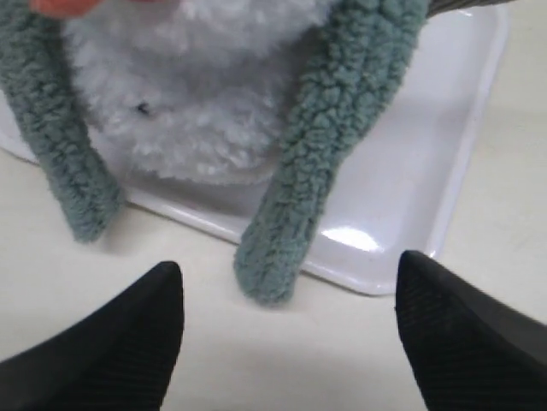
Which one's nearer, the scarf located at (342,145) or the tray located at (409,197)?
the scarf
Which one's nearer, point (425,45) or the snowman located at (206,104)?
the snowman located at (206,104)
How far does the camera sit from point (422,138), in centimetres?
24.1 centimetres
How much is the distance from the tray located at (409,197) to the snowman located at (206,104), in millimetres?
131 millimetres
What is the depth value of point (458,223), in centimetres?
22.6 centimetres
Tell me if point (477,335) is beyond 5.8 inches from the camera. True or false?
false
